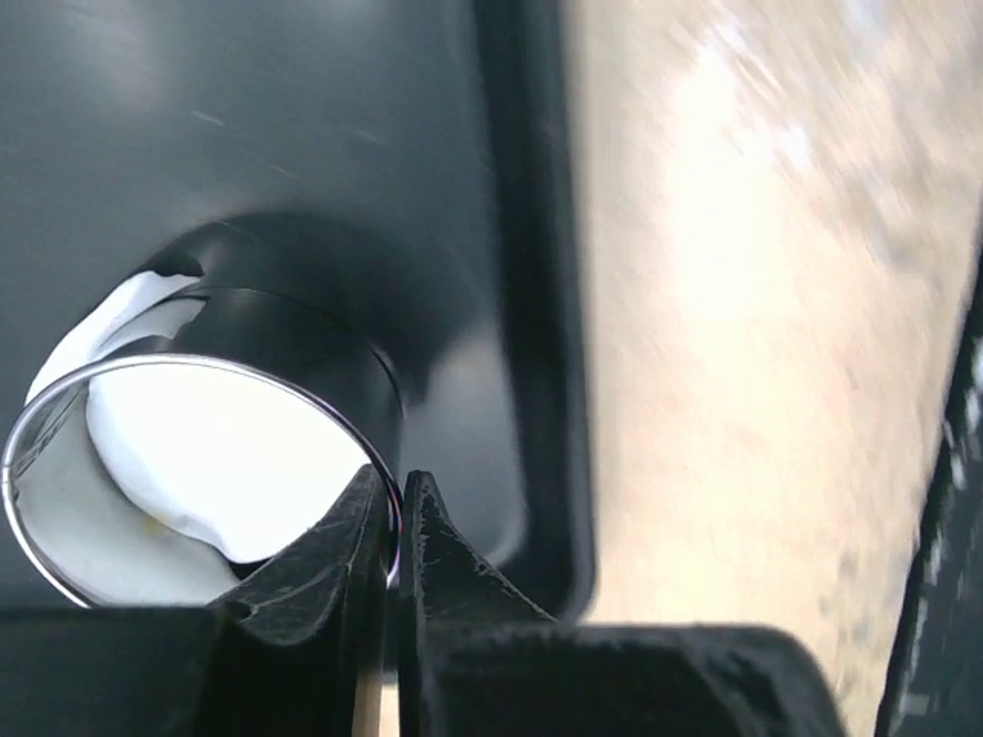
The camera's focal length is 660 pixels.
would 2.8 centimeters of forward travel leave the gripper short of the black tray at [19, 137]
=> Yep
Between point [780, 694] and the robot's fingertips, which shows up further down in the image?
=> Point [780, 694]
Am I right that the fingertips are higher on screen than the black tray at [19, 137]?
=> Nope
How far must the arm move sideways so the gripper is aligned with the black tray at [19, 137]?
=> Left: 7.3 centimeters
